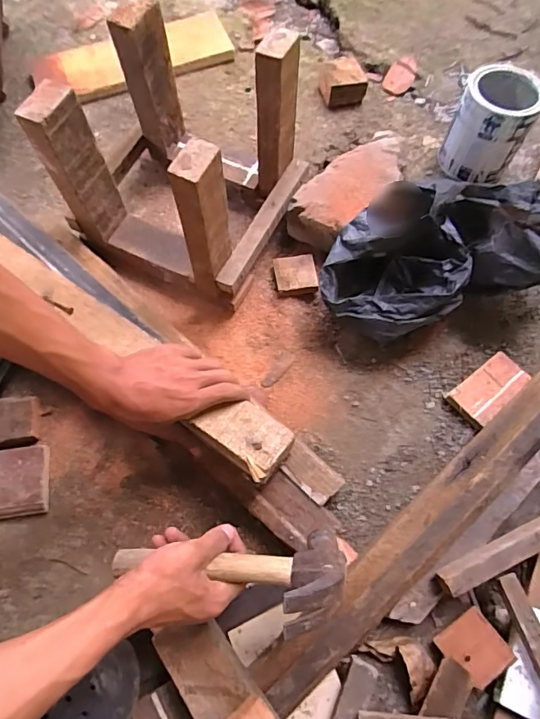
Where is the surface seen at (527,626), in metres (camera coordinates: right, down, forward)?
(0.265, 0.276, 0.498)

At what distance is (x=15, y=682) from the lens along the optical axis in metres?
0.306

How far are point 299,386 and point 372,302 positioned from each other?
0.146 metres

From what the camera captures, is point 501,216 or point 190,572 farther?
point 501,216

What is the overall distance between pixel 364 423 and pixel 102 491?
352 millimetres

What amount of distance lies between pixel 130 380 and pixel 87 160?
1.013 feet

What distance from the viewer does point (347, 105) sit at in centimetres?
85.1

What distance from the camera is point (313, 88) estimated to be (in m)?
0.863

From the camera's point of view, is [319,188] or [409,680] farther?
[319,188]

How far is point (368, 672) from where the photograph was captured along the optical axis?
1.619 feet

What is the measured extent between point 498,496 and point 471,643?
16.0cm

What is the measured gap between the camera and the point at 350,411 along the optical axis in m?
0.645

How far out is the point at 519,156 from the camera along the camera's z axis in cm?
80.4

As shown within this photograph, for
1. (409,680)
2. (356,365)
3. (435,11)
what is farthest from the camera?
(435,11)

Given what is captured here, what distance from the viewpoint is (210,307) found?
70.1 cm

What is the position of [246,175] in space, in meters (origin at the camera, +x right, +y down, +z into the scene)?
(-0.036, -0.280, 0.739)

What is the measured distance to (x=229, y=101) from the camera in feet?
2.815

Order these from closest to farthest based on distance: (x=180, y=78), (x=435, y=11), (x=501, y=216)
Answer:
(x=501, y=216) < (x=180, y=78) < (x=435, y=11)

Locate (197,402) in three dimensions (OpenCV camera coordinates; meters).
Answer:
(-0.073, 0.043, 0.480)

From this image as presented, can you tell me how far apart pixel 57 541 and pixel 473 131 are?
801mm

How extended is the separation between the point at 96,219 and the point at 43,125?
151 mm

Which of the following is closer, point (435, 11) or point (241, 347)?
point (241, 347)

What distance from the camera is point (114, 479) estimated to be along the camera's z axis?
609mm
